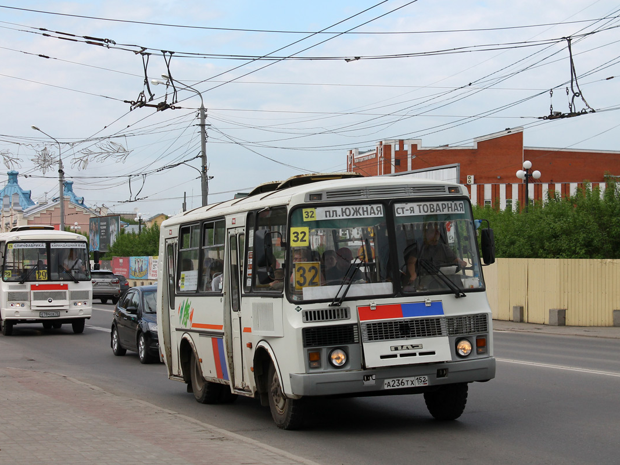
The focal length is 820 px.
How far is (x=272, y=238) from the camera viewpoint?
8564 millimetres

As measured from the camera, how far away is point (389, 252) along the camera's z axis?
27.6ft

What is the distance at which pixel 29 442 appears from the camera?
7.70m

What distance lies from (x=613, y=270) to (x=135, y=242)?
56793 millimetres

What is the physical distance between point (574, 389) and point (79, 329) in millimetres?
17161

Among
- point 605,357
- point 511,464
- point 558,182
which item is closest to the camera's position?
point 511,464

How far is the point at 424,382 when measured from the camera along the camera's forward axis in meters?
8.24

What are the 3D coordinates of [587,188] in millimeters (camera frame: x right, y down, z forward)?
(9160, -1447, 27011)

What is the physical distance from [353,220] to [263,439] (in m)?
2.44

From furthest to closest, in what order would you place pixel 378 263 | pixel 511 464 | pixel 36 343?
pixel 36 343 > pixel 378 263 > pixel 511 464

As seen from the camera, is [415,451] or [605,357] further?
[605,357]

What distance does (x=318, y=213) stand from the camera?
842 centimetres

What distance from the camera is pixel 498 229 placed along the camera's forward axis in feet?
102

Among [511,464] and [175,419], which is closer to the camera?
[511,464]

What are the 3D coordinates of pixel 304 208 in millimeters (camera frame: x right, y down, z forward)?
(-60, -242, 8430)

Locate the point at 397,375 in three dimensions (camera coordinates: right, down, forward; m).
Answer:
(0.87, 1.43, 8.16)

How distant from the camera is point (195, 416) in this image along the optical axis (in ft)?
33.9

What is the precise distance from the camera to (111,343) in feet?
62.1

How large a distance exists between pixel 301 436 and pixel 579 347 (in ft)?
36.8

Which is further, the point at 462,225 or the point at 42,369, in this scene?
the point at 42,369

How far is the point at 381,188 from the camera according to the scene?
8.61m

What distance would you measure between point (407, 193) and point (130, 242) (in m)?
69.7

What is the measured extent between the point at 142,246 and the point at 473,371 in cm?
6717
